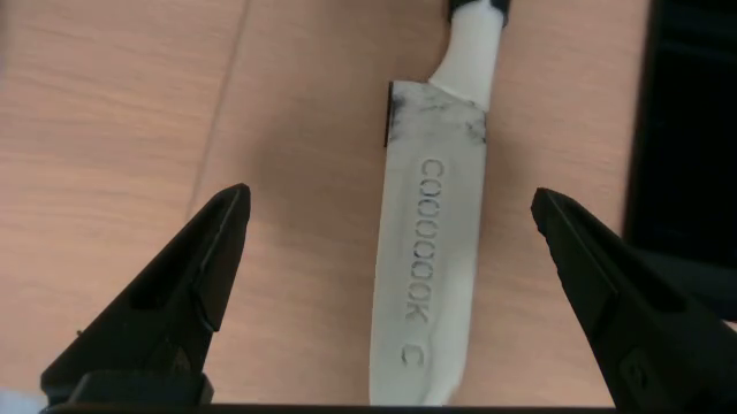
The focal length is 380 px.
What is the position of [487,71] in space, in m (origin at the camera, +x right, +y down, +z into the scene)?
(0.053, -0.060, 0.162)

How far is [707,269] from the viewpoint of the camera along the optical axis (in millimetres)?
166

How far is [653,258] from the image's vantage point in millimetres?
167

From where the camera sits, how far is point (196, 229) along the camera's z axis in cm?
9.6

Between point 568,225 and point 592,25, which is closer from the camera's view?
point 568,225

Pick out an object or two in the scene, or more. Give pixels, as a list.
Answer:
- blade [432, 253]

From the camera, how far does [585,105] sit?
18.1 cm

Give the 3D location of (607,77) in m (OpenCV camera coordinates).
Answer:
(0.117, -0.064, 0.181)

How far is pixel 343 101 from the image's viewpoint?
17.2 cm

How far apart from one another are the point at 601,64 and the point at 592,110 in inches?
0.92

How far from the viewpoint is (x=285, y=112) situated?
17.1 cm

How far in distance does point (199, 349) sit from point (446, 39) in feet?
0.531

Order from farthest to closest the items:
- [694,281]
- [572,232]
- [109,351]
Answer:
[694,281] → [572,232] → [109,351]

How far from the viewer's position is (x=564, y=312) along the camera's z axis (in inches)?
6.69

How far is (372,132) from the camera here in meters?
0.172

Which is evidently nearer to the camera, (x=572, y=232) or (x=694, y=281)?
(x=572, y=232)

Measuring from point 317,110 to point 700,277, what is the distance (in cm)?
18.8

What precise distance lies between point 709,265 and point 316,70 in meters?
0.199
